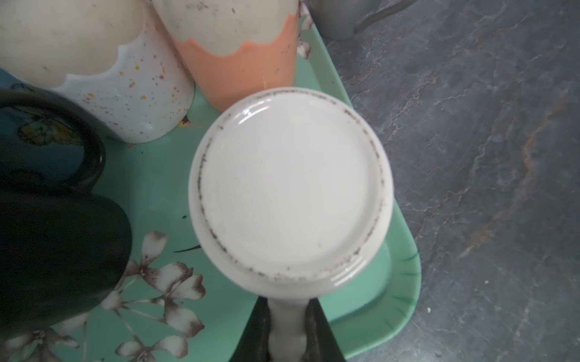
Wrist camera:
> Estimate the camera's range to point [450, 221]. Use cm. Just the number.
15.5
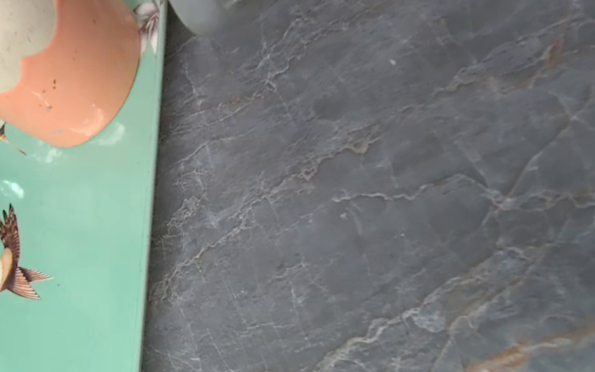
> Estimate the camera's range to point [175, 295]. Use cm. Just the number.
20.5
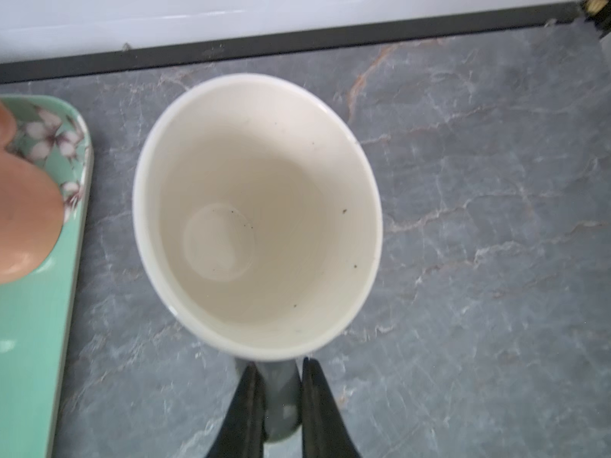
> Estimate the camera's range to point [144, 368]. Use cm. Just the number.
17.5
